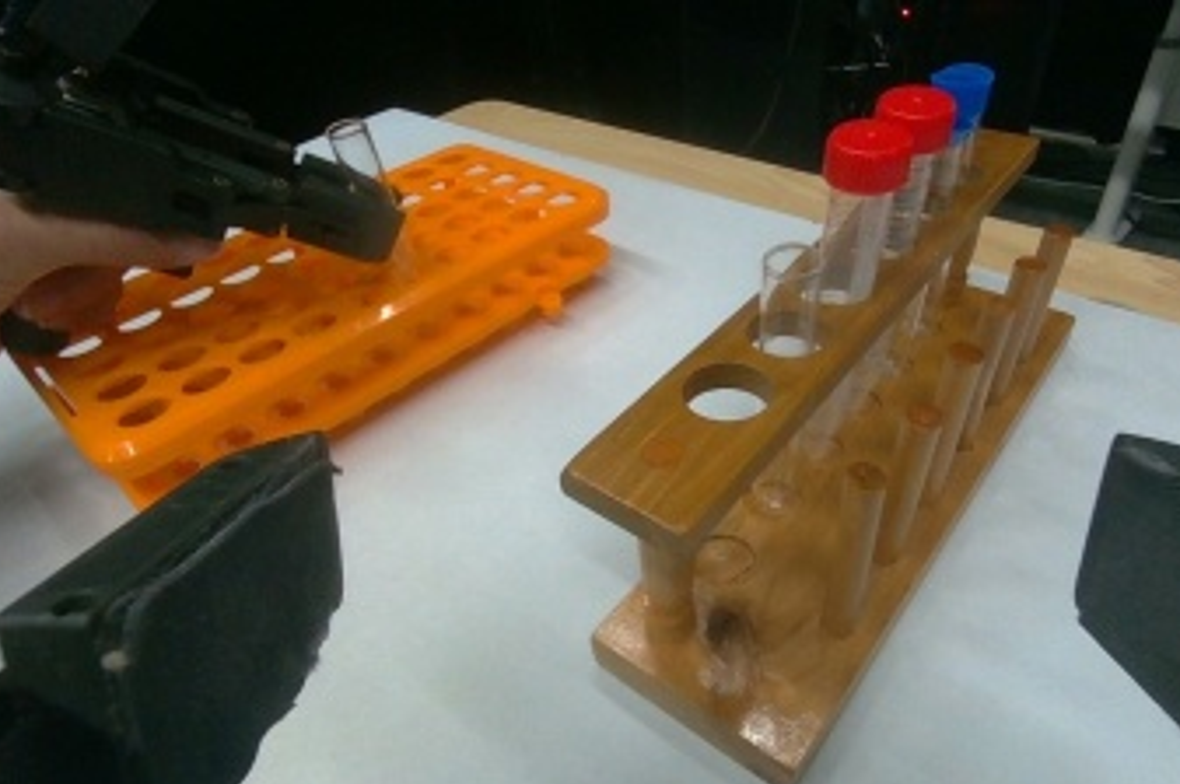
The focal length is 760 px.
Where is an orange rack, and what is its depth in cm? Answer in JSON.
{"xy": [250, 355], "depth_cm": 29.1}
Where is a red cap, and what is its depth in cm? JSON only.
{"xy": [870, 148], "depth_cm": 18.3}
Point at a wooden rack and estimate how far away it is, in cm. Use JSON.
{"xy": [747, 631], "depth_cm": 21.8}
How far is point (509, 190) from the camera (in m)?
0.38
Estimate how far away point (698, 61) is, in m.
1.51
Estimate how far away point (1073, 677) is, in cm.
21.5
